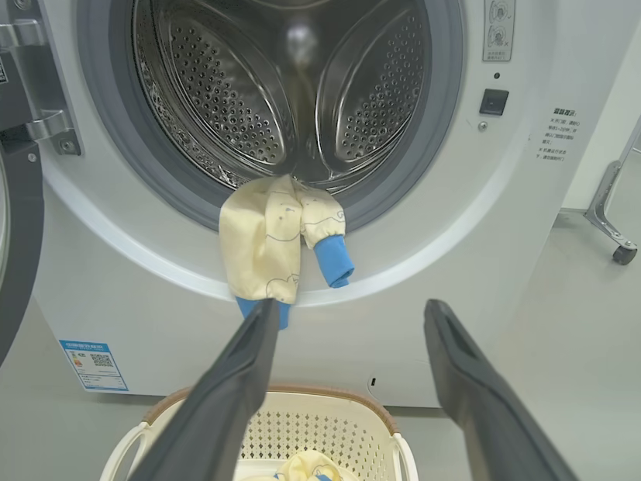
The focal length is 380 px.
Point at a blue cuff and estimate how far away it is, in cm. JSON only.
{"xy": [331, 249], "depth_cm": 39.9}
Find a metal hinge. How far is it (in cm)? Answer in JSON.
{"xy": [21, 36], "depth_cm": 29.2}
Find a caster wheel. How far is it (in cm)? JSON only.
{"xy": [624, 254], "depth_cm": 105.5}
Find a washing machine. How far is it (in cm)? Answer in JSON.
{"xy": [73, 109], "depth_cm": 34.4}
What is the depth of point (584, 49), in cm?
30.8
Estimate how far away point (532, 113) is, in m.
0.343
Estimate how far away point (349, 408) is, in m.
0.475
